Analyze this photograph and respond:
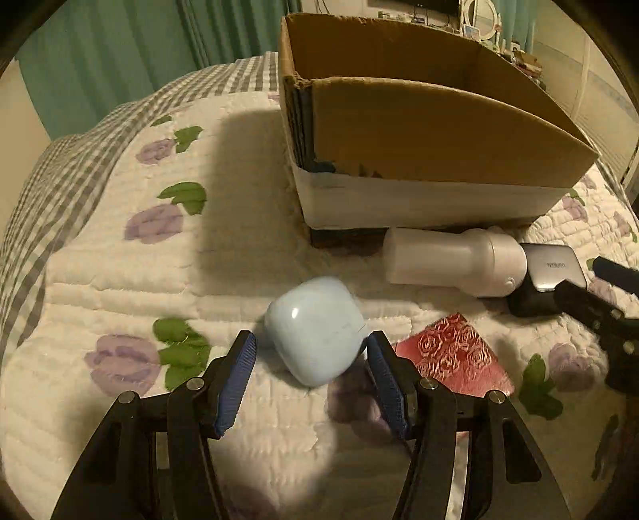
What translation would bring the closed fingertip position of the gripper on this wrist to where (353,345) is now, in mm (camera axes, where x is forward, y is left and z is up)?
(-19, -21, 1)

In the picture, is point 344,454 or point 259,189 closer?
point 344,454

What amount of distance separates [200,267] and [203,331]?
3.7 centimetres

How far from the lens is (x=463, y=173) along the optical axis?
0.301 feet

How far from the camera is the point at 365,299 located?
0.138m

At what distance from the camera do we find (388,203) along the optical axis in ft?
0.366

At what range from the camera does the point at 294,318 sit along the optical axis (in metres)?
0.108

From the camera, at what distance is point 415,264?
122 millimetres

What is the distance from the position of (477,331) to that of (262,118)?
0.252 m

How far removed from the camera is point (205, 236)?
141mm

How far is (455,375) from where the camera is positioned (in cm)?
10.6

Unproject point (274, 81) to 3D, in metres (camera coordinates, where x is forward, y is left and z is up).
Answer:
(0.251, 0.047, 0.256)

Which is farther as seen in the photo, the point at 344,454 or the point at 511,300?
the point at 511,300

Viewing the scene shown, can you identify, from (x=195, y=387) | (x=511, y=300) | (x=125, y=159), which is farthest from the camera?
(x=125, y=159)

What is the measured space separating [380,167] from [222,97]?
0.257 m

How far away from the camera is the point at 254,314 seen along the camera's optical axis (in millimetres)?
125

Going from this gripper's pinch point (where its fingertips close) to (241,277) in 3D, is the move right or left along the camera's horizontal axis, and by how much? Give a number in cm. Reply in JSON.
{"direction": "left", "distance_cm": 3.8}

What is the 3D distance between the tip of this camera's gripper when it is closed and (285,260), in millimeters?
46

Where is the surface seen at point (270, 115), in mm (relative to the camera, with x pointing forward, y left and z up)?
(206, 39, 158)

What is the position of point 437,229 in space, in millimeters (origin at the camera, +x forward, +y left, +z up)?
(134, -78, 27)

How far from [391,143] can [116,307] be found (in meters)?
0.160

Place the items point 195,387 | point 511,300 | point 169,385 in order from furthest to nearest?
point 511,300 → point 169,385 → point 195,387

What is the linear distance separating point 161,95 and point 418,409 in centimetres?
47.4

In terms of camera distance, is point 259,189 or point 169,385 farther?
point 259,189

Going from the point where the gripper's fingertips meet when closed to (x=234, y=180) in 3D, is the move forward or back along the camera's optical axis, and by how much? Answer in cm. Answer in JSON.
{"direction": "forward", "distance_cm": 3.5}

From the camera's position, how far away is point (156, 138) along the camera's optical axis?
0.195 metres

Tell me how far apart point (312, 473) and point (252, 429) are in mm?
34
